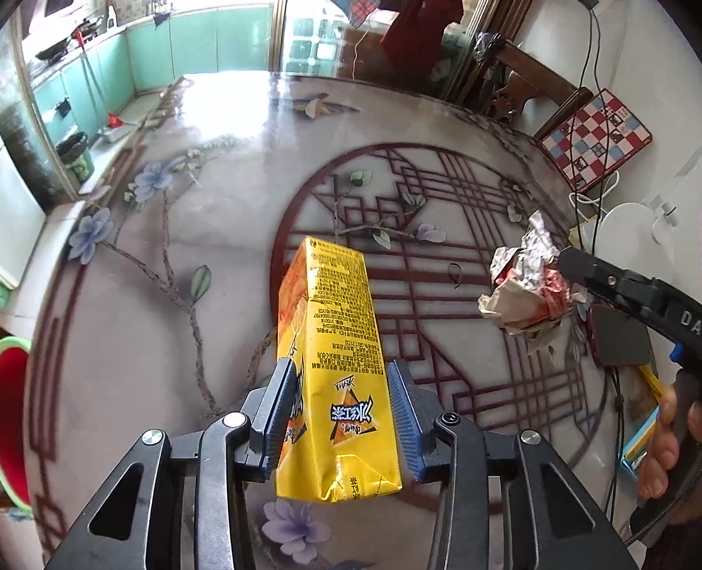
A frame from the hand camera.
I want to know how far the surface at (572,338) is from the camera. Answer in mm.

250 mm

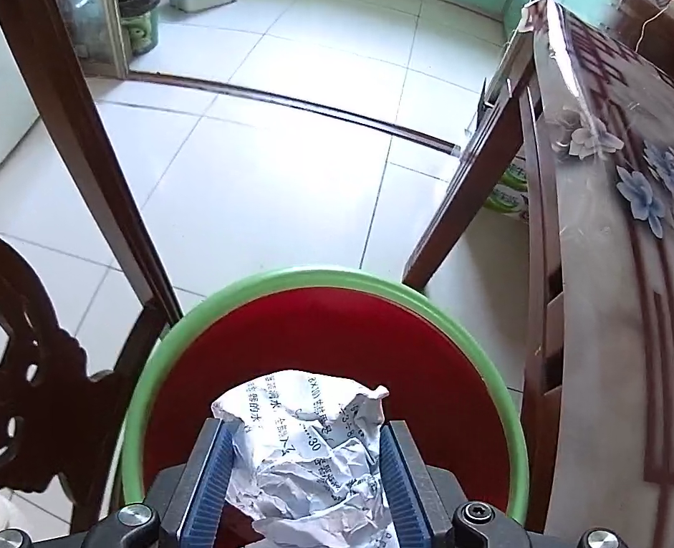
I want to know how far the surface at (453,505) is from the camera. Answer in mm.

81 mm

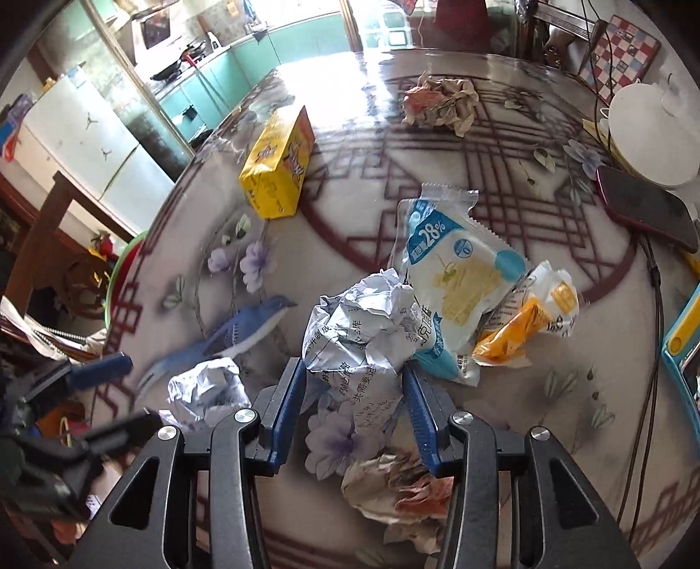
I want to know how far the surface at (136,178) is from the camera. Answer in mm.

1198 mm

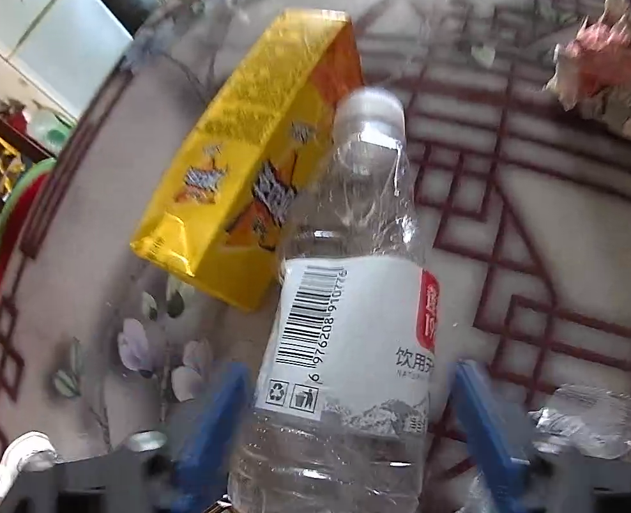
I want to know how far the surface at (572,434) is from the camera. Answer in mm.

98 mm

